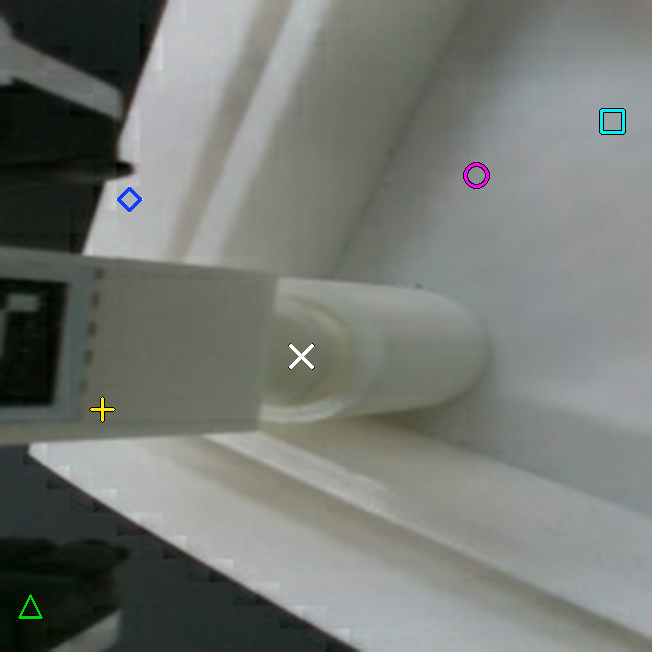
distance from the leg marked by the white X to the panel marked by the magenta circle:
2.2 in
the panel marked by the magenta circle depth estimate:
4.7 in
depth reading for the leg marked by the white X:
3.7 in
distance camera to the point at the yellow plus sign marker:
2.9 in
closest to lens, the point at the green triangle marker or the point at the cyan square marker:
the point at the green triangle marker
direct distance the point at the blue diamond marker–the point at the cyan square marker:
2.8 in
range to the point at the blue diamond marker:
4.9 in
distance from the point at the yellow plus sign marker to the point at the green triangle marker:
1.2 in
